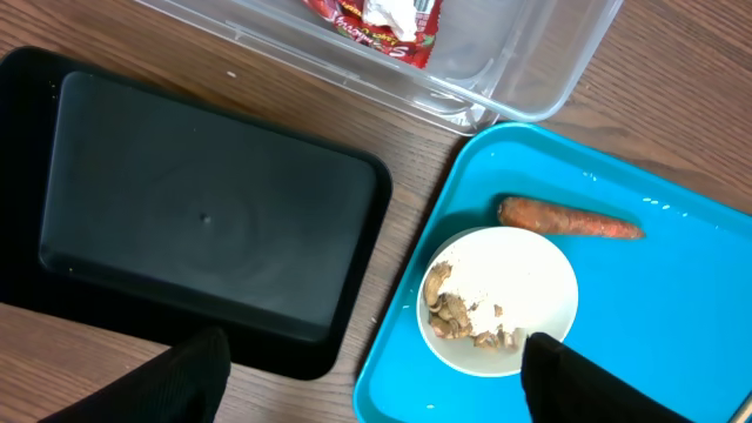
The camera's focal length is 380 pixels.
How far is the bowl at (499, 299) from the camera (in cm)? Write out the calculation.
Actual size ≈ 11.8 cm
Edges: (417, 301), (577, 301)
Apparent size = 577 − 417 = 160 px
Distance from the camera = focal length × actual size / apparent size = 380 × 11.8 / 160 = 28.0 cm
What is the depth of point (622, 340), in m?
0.34
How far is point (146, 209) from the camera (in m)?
0.31
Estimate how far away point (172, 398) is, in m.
0.07
